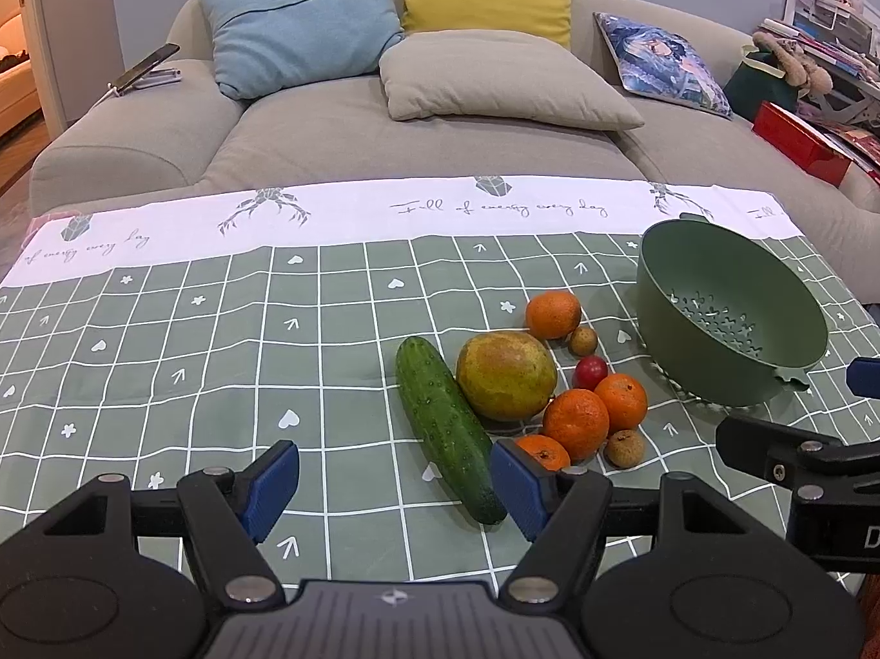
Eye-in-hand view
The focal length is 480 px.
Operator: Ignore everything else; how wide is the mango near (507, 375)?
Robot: Maybe 6 centimeters.
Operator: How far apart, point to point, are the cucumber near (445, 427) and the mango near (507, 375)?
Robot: Somewhere around 5 centimeters.
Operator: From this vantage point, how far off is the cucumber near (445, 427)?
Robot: 29 centimeters.
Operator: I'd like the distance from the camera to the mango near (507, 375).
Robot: The camera is 29 centimeters from the mango near (507, 375).
